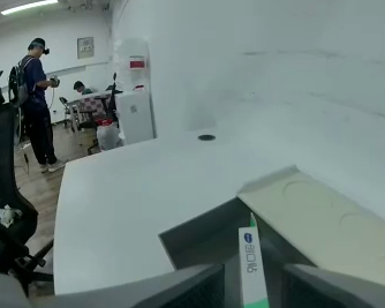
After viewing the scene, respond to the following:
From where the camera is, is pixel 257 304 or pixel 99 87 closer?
pixel 257 304

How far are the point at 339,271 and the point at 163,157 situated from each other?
489mm

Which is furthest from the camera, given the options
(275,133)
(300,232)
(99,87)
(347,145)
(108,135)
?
(99,87)

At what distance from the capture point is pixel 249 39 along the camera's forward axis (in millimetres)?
511

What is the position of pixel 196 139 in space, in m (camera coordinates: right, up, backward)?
(0.014, 0.054, -0.653)

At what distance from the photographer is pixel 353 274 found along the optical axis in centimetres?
9.5

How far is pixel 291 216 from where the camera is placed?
18.3 cm

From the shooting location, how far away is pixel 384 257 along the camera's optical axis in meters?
0.092

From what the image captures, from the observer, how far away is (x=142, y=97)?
60.66 inches

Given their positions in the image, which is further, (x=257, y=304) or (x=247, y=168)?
(x=247, y=168)

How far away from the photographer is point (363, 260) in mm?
102

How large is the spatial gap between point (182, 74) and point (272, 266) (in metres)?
0.997

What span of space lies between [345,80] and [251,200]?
0.342 m

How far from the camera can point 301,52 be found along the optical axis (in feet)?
1.188

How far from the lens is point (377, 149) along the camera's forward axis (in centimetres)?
23.0

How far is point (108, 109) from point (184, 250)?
2387mm

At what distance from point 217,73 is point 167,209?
23.07 inches

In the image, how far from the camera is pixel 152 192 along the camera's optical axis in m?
0.377

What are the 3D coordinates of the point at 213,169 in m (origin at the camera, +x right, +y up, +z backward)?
(0.052, -0.040, -0.436)

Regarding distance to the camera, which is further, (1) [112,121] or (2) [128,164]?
(1) [112,121]

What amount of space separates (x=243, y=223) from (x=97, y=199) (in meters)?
0.309

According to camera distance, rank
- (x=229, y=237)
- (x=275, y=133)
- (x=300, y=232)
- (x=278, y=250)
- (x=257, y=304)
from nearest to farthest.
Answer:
(x=257, y=304), (x=300, y=232), (x=278, y=250), (x=229, y=237), (x=275, y=133)

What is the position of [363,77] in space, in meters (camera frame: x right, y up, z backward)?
(0.332, 0.179, -0.238)
